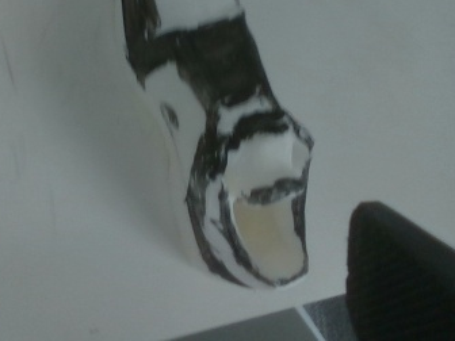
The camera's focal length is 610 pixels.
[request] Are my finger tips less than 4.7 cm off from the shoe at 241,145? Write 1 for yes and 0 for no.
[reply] 0
